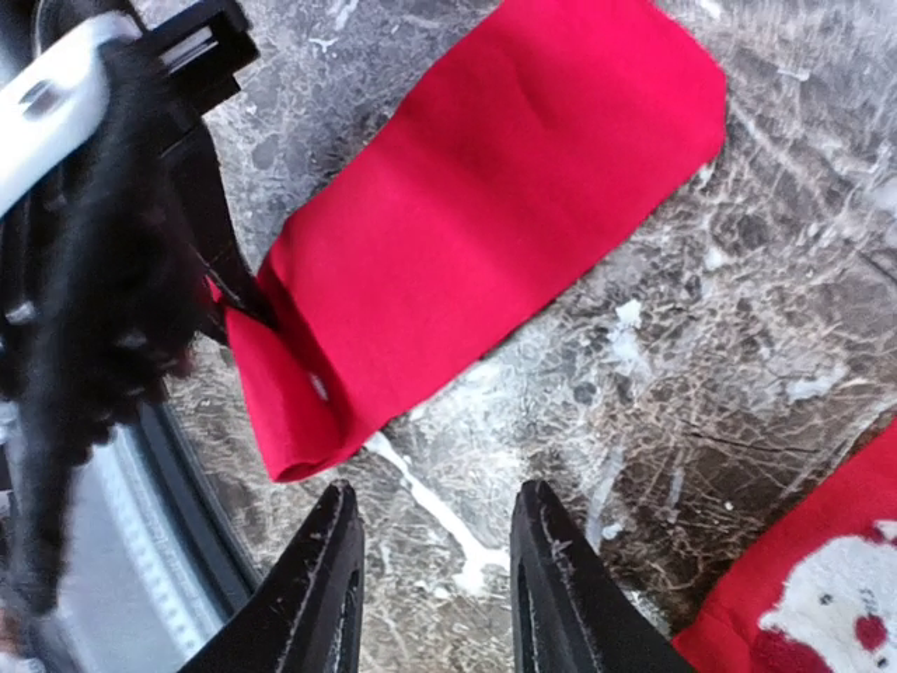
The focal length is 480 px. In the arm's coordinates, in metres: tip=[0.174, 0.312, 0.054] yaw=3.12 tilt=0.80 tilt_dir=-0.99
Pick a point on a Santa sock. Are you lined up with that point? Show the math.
Santa sock: at (540, 140)
Going straight down, the gripper lands at: (532, 457)
Offset right in the picture ≈ 0.005 m
Offset up in the picture ≈ 0.082 m
Picture right, in the arm's axes = (cos(yaw), sin(yaw)) = (cos(3.12), sin(3.12)) = (-1.000, 0.022)
Picture up, in the arm's axes = (-sin(yaw), cos(yaw)) = (-0.022, -1.000)
Move = offset right × picture right + offset up × picture up = 0.005 × (-1.000, 0.022) + 0.082 × (-0.022, -1.000) = (-0.007, -0.082) m
Target = tip + move = (0.174, 0.312) + (-0.007, -0.082) = (0.167, 0.230) m
Length of the move = √((-0.007)² + (-0.082)²) = 0.082 m
Lined up (within 0.02 m)? 0.082 ≥ 0.02, so no
